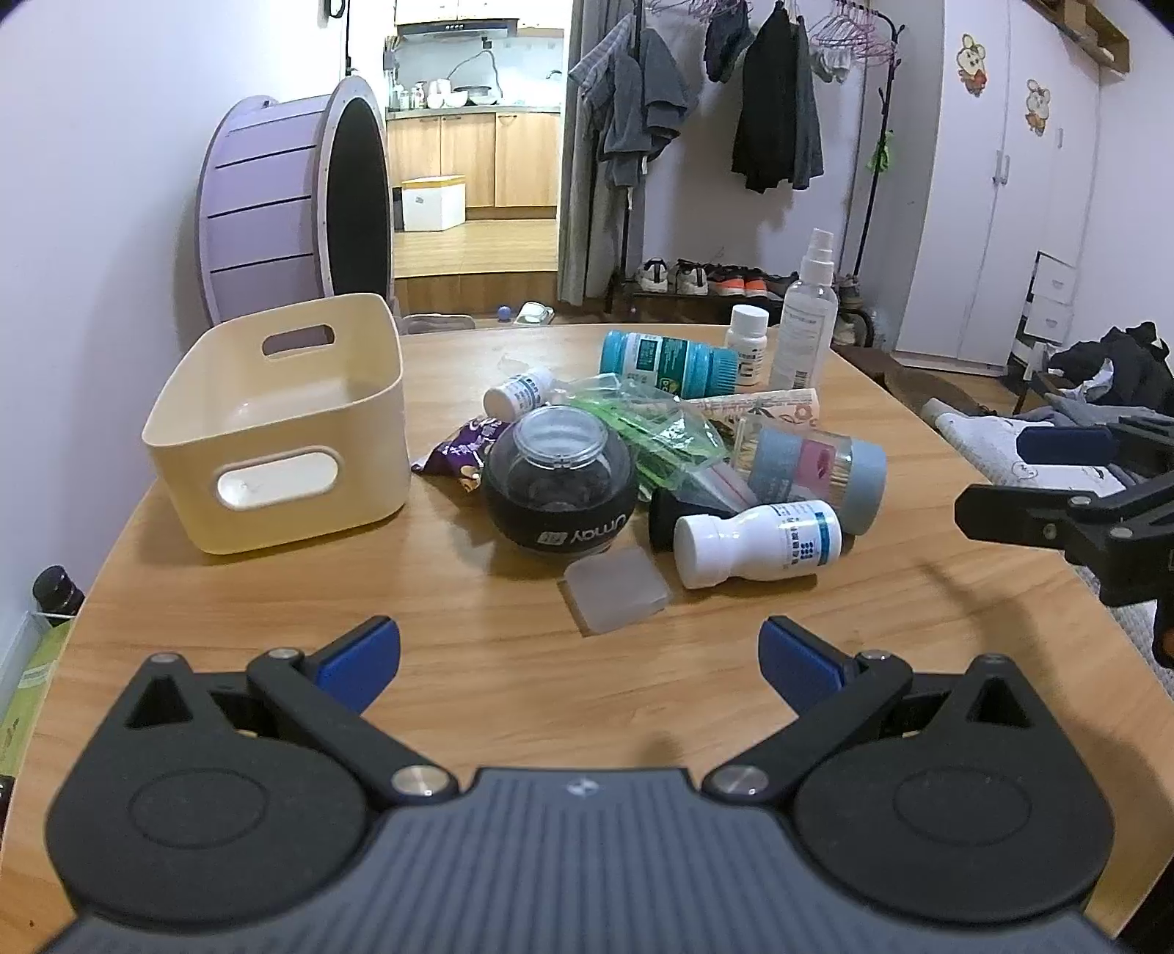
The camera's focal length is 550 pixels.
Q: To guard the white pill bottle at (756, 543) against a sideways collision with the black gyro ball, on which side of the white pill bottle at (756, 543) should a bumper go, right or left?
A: left
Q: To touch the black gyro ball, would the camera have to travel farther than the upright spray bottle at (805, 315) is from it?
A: no
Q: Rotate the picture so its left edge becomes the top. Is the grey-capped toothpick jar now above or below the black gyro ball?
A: below
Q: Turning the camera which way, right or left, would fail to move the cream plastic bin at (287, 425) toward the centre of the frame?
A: right
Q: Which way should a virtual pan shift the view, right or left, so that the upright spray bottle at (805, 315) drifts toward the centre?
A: right
